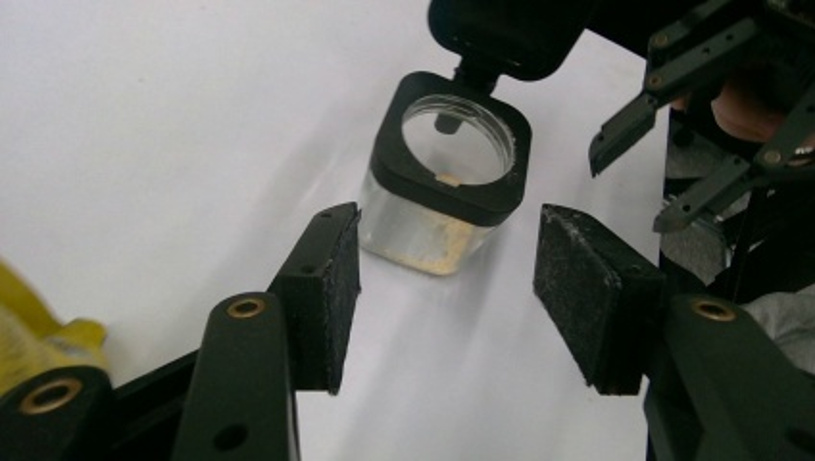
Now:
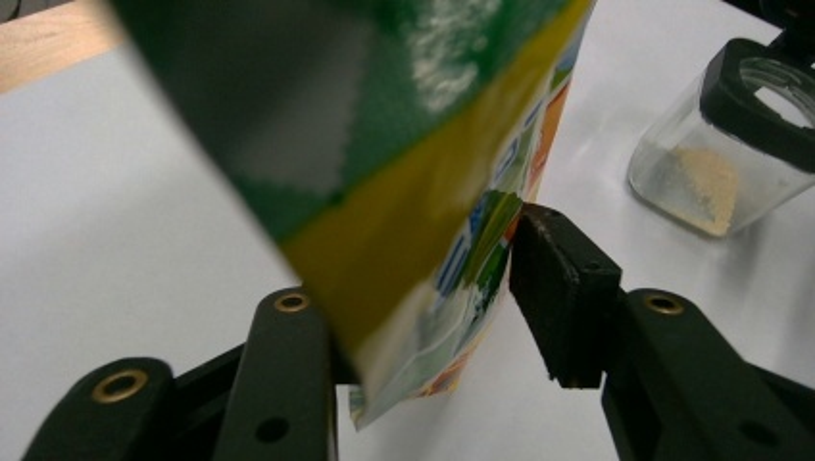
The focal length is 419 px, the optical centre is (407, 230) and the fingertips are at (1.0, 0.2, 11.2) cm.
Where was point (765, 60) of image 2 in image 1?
[446, 95]
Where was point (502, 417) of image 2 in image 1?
out of view
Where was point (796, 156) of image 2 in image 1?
[462, 214]
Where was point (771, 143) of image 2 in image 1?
[440, 204]
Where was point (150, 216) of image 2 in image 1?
out of view
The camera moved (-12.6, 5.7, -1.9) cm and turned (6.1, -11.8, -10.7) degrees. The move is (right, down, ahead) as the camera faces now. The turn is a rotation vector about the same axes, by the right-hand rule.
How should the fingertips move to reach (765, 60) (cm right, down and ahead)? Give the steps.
Same point in image 1: (446, 95)
Lens distortion: small
Corrected for the turn = (446, 95) rotated by (-6.1, 11.8, 10.7) degrees = (554, 155)
Disparity in x = 554 - 765 = -211 px
Pixels from centre = 554 - 407 = 147 px
Depth = (focal length * move right - pixels from centre * move ahead) / disparity = (419 * (-12.6) - 147 * (-1.9)) / (-211) = (-5279.4 - (-279.3)) / (-211) = -5000.1 / (-211) = 23.7 cm
Right of the camera: about 20.5 cm
Down from the camera: about -9.8 cm
Offset = (right, down, depth) - fingertips = (20.5, -9.8, 23.7) - (1.0, 0.2, 11.2) = (19.5, -10.0, 12.5) cm
Between the fingers? no
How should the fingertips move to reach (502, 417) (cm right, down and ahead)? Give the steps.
Same point in image 1: out of view, so can't triangulate
Depth by eye: about 18.2 cm
Right of the camera = (x - centre x) * depth / focal length = (502 - 407) * 18.2 / 419 = 4.1 cm
Down from the camera = (y - centre y) * depth / focal length = (417 - 230) * 18.2 / 419 = 8.1 cm
Offset = (right, down, depth) - fingertips = (4.1, 8.1, 18.2) - (1.0, 0.2, 11.2) = (3.1, 7.9, 7.0) cm
Between the fingers? no
